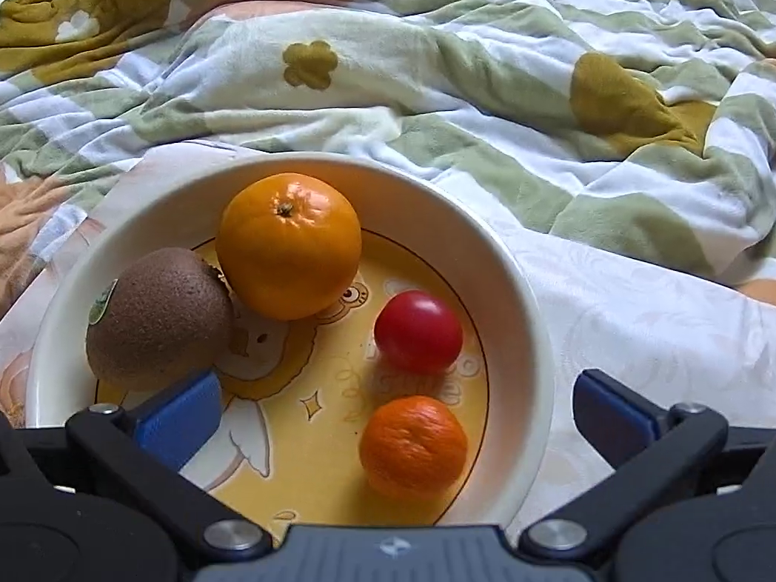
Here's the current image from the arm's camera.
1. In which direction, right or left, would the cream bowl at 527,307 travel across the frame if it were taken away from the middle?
Right
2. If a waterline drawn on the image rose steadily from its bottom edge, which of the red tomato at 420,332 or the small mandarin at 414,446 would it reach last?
The red tomato
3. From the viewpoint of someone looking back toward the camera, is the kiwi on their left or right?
Right
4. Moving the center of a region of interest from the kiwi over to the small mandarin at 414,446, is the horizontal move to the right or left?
Right
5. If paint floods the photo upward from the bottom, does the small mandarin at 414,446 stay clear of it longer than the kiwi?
No
